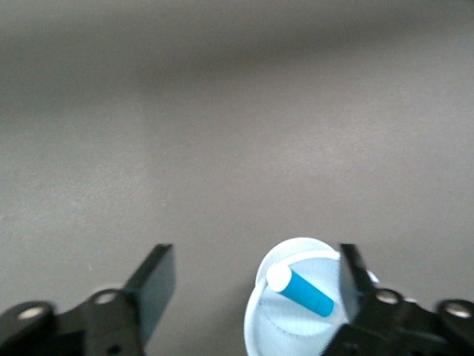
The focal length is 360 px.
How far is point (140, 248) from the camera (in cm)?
31.5
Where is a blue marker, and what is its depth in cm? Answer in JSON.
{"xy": [284, 282], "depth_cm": 21.1}
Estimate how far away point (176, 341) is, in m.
0.30
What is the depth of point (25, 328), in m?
0.10
